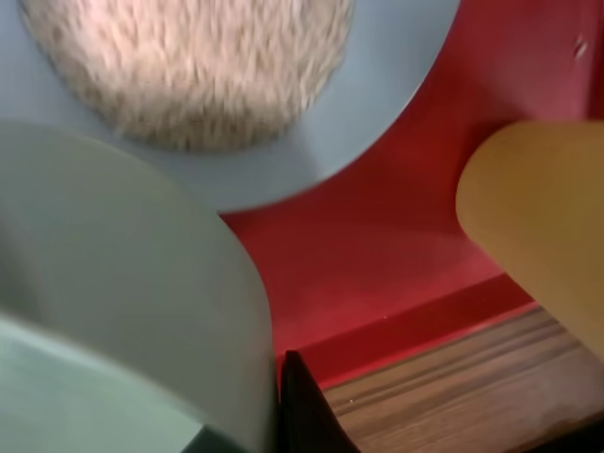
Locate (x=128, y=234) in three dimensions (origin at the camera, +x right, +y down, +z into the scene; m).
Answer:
(-0.030, 0.001, 0.068)

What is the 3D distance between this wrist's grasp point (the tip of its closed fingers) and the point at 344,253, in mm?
87

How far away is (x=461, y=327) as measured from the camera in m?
0.193

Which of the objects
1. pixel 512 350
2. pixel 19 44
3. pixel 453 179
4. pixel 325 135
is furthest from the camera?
pixel 512 350

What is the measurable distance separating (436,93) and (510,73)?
0.032m

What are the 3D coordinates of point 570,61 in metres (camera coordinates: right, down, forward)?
(0.106, -0.065, 0.167)

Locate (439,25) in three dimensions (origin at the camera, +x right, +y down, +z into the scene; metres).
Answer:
(0.047, -0.068, 0.141)

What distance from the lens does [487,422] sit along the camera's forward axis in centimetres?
26.1

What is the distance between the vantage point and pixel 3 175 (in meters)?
0.062

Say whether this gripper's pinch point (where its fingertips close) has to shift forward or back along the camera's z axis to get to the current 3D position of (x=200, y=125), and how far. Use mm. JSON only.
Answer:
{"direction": "forward", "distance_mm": 41}

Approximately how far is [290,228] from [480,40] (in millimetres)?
99

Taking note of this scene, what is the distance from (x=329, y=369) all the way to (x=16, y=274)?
6.02 inches

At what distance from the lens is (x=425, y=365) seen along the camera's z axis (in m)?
0.223

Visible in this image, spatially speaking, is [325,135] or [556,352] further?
[556,352]

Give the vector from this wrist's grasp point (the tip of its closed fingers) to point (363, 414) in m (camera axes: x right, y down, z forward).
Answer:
(0.040, 0.070, 0.132)

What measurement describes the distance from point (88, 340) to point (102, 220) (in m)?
0.021

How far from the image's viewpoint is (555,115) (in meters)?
0.175

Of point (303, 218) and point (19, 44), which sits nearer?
point (19, 44)

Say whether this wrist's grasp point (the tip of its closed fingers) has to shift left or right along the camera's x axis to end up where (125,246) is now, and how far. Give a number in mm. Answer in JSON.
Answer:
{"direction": "left", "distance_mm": 23}

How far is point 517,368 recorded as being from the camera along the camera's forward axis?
24.6cm

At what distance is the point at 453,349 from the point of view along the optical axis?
223mm

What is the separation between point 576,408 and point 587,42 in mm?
237

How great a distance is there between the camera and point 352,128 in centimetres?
14.9

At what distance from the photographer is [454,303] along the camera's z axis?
0.651 feet

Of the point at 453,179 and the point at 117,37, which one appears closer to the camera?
the point at 117,37

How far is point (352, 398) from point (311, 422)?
171 millimetres

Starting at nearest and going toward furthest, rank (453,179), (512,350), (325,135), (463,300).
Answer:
1. (325,135)
2. (453,179)
3. (463,300)
4. (512,350)
